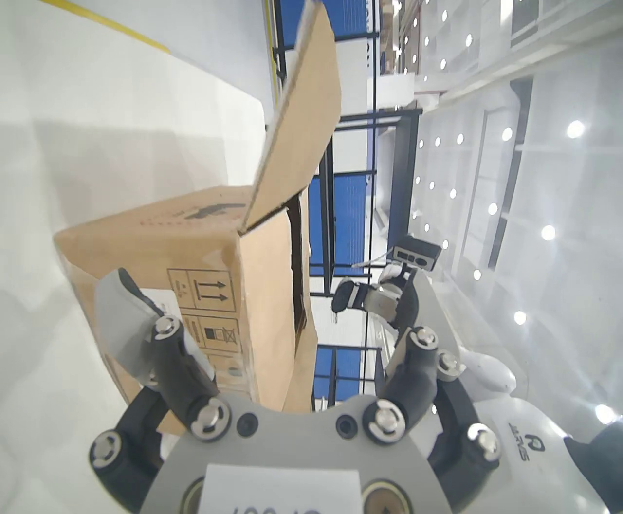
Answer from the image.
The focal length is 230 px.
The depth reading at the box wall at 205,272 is 156 millimeters.
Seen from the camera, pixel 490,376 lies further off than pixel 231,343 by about 379 millimeters.
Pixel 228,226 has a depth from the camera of 157 millimeters.
